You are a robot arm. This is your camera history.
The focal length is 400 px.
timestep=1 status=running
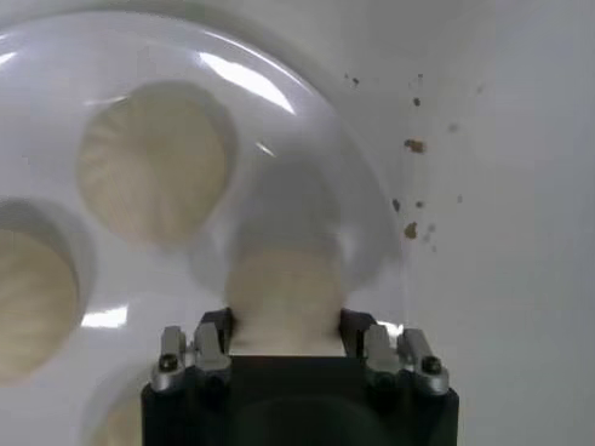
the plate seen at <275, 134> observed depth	9 in
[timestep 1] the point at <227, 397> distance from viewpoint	5 in
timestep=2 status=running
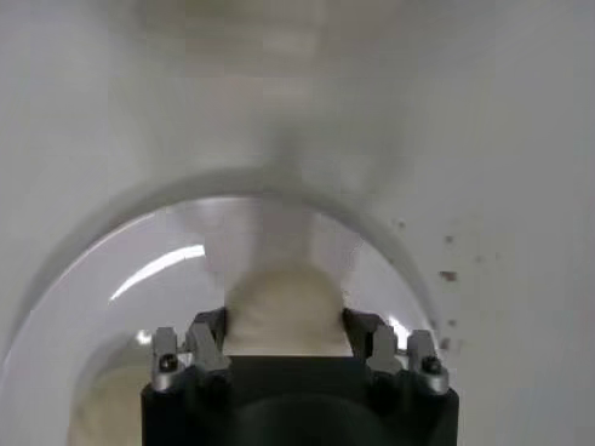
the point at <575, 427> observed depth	14 in
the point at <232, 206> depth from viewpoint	11 in
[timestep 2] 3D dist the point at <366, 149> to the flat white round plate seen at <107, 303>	9 in
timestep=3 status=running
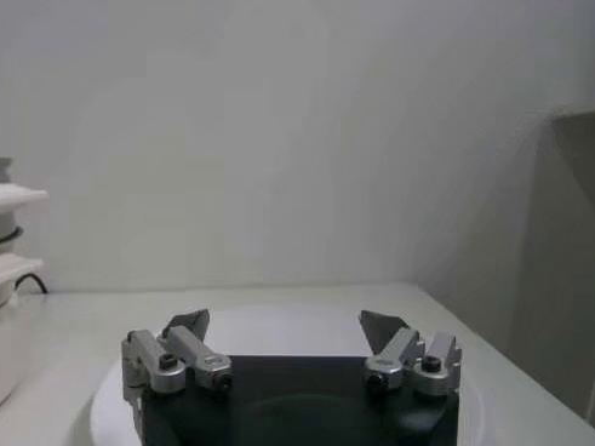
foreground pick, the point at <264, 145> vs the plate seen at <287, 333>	the plate seen at <287, 333>
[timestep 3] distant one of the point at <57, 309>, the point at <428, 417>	the point at <57, 309>
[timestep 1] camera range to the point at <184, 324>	9 in
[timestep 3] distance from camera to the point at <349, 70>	25 in
